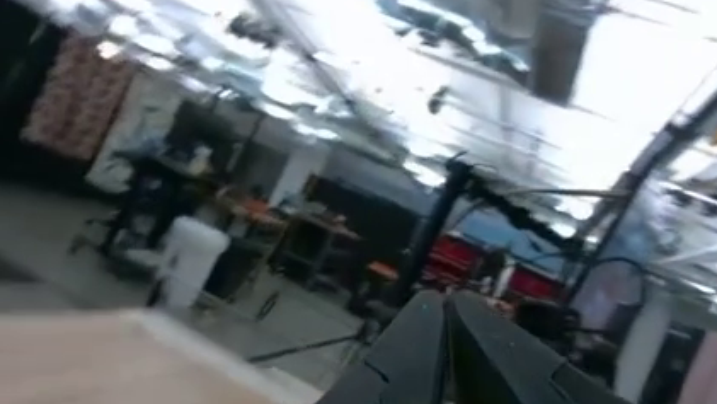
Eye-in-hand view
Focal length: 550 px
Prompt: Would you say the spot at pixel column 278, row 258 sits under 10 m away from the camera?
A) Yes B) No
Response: A

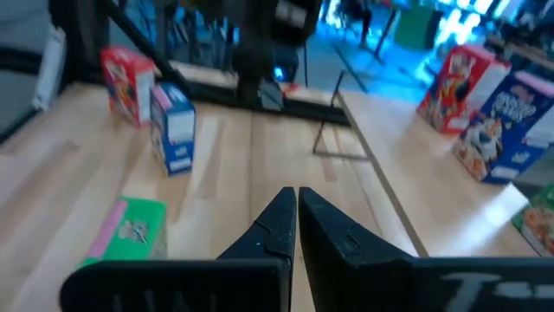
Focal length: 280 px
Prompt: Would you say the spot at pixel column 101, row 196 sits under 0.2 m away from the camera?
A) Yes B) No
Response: B

